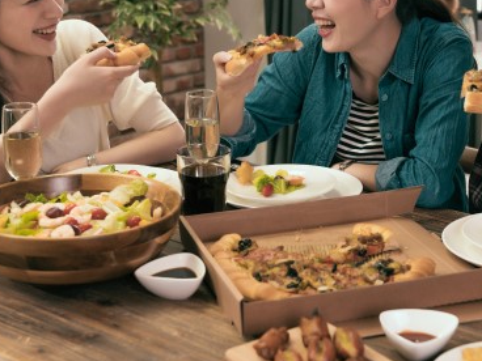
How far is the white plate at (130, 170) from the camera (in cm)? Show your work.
Edges: (68, 171), (181, 193)
Real span ≈ 26.8 cm
Span in the image = sqrt((181 - 68)^2 + (193 - 171)^2) = 115 px
Focal length ≈ 950 px
Distance = focal length * real span / span in the image = 950 * 26.8 / 115 = 221.4 cm
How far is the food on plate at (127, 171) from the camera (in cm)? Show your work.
Edges: (99, 168), (156, 175)
Real span ≈ 13.2 cm
Span in the image = sqrt((156 - 99)^2 + (175 - 168)^2) = 57 px
Distance = focal length * real span / span in the image = 950 * 13.2 / 57 = 220.0 cm
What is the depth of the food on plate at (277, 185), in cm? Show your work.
Edges: (251, 183), (304, 183)
Real span ≈ 11.6 cm
Span in the image = 304 - 251 = 53 px
Distance = focal length * real span / span in the image = 950 * 11.6 / 53 = 207.9 cm
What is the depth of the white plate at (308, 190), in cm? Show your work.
Edges: (225, 190), (335, 178)
Real span ≈ 24.5 cm
Span in the image = sqrt((335 - 225)^2 + (190 - 178)^2) = 111 px
Distance = focal length * real span / span in the image = 950 * 24.5 / 111 = 209.7 cm
